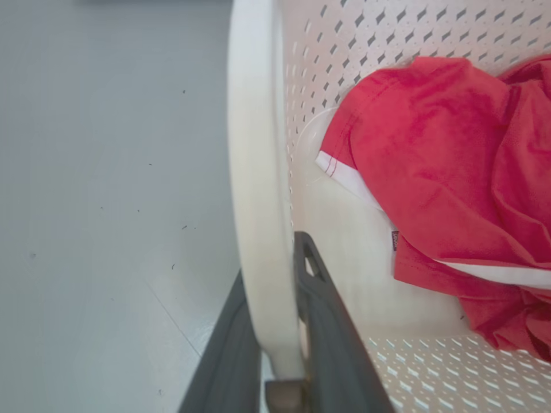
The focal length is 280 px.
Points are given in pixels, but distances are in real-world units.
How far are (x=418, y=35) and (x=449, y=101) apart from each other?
0.164 feet

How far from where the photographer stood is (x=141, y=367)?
208 mm

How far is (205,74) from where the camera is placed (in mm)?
247

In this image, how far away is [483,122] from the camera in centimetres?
18.7

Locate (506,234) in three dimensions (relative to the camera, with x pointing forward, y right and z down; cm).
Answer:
(16.2, 14.1, 1.7)

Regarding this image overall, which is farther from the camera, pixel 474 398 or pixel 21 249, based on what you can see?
pixel 21 249

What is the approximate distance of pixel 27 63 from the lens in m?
0.241

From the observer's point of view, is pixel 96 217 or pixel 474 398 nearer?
pixel 474 398

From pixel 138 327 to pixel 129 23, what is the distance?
25.5cm

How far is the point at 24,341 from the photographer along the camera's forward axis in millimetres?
209

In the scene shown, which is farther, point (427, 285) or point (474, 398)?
point (427, 285)

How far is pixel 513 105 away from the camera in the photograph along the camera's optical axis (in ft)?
0.589

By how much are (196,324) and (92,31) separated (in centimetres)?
26.2

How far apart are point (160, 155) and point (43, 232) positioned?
4.24 inches

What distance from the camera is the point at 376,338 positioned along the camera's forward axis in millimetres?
185

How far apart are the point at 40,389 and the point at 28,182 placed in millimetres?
160

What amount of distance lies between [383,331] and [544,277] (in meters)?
0.100

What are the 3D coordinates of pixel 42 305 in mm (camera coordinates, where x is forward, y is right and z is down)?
(213, -177, 75)

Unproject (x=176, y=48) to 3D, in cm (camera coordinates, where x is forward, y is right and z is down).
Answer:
(25.0, -8.5, -13.6)

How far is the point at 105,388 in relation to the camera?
20.5cm

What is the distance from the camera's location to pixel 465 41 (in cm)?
17.5
